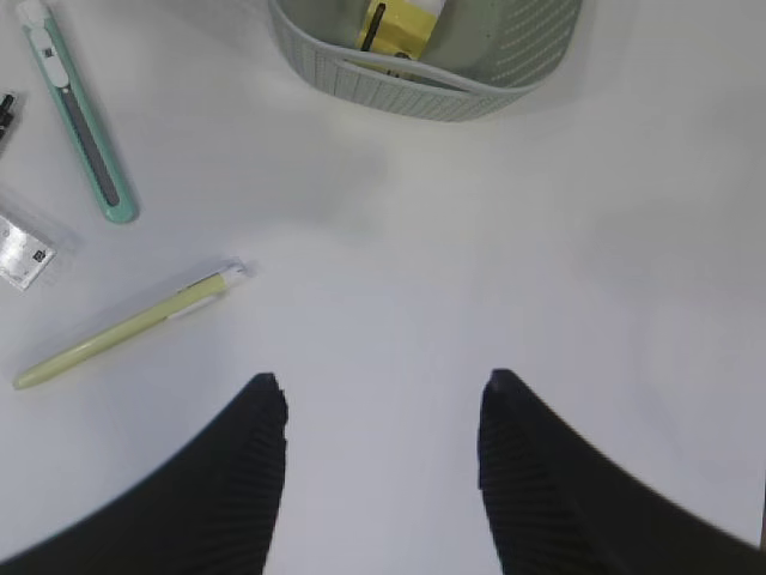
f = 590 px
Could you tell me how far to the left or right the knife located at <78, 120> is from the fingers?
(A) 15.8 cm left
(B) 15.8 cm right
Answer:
A
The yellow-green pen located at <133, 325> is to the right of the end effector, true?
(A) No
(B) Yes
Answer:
A
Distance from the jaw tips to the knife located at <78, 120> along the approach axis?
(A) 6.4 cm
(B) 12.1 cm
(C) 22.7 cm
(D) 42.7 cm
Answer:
C
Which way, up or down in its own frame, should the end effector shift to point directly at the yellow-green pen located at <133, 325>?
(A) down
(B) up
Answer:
A
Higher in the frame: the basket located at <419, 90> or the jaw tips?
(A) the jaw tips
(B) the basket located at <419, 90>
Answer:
B
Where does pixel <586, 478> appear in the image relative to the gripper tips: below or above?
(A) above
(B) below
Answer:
B
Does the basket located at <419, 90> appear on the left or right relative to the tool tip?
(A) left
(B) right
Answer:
B
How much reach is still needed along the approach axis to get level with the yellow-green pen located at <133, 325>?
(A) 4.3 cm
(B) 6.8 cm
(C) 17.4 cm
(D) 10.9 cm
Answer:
C
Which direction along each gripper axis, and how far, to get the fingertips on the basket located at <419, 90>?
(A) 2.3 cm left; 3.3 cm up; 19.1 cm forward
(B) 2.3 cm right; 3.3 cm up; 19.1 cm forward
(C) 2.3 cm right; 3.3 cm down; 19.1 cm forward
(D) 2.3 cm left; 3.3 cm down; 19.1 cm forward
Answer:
B
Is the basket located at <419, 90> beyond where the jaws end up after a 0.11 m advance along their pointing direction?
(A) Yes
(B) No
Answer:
A
